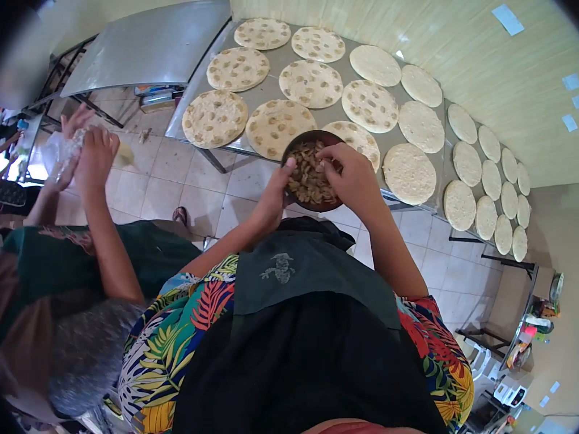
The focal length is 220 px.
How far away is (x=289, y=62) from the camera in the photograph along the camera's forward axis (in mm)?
639

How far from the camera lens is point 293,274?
0.241m

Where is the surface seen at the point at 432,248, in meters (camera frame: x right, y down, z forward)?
(1.077, 0.227, 1.414)

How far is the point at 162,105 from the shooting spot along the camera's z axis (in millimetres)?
1246

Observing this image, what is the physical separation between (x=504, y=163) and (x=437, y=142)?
2.019 feet

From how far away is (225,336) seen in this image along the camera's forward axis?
16.8cm

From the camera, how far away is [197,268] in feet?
1.110

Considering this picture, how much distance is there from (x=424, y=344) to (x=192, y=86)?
34.25 inches

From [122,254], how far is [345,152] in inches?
16.21

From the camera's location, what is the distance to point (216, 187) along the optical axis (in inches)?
52.52

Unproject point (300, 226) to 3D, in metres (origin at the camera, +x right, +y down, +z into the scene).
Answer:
(0.025, 0.022, 0.509)

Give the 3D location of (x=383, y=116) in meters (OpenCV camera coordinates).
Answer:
(0.300, -0.330, 0.620)

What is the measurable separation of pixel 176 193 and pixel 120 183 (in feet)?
1.731

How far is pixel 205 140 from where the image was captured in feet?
1.885

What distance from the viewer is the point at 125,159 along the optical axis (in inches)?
13.94

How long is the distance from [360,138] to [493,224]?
2.577ft

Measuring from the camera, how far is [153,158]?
4.336 feet
